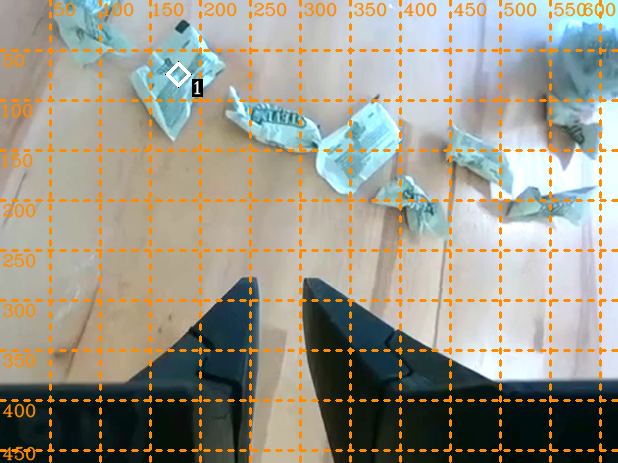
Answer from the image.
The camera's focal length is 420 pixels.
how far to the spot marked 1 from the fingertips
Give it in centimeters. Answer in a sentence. The gap from the gripper tips to the spot marked 1 is around 13.2 cm.
